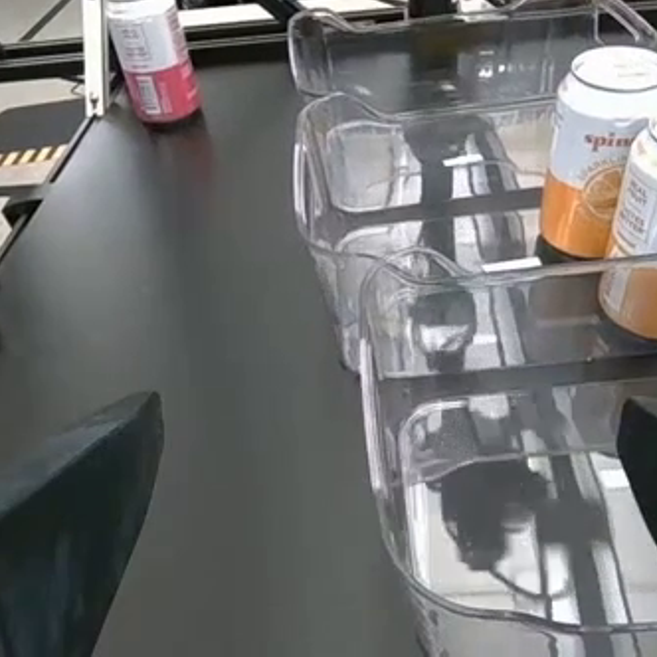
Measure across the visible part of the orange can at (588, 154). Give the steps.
Real span ≈ 13.1 cm
Endpoints: (546, 245), (638, 48)
Apparent span = √((638 − 546)² + (245 − 48)²) = 217 px
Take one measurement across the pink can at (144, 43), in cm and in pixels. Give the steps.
Real span ≈ 6.3 cm
Endpoints: (117, 51), (182, 33)
Apparent span = √((182 − 117)² + (51 − 33)²) = 67 px
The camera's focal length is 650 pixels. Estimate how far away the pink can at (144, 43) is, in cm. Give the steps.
Distance from the camera = focal length × real span / apparent span = 650 × 6.3 / 67 = 61.1 cm
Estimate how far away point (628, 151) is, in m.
0.36
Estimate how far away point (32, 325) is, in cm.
45.3
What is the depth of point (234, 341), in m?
0.42
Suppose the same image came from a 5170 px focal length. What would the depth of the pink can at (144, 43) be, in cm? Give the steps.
Distance from the camera = focal length × real span / apparent span = 5170 × 6.3 / 67 = 486.1 cm
